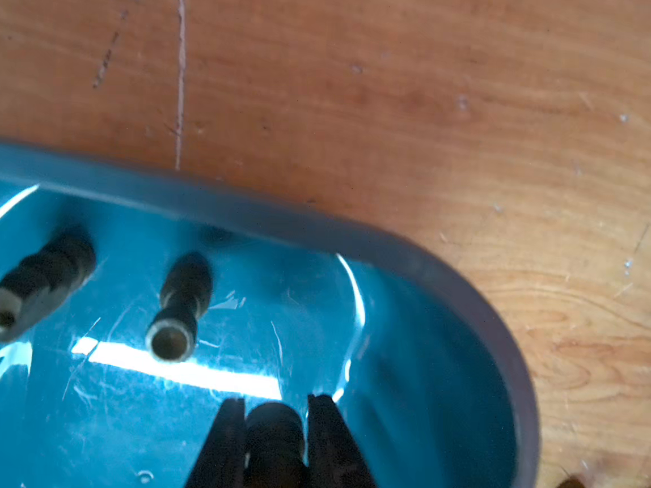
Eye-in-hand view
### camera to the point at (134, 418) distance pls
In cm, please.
14.4 cm or so.

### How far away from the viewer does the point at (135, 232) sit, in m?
It's 0.122 m away.

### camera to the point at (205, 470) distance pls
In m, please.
Its depth is about 0.072 m.

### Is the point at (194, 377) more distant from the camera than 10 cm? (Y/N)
Y.

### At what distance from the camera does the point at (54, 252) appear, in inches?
The camera is 4.1 in from the point at (54, 252).

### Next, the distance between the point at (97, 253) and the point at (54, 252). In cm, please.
Roughly 1.7 cm.

